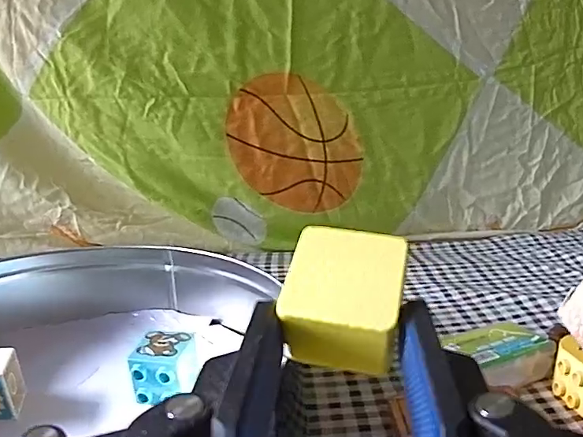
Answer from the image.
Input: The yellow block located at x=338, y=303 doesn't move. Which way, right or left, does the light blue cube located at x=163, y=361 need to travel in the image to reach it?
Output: right
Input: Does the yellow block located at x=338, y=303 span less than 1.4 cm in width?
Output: no
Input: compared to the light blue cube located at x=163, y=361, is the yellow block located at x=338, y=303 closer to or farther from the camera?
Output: closer
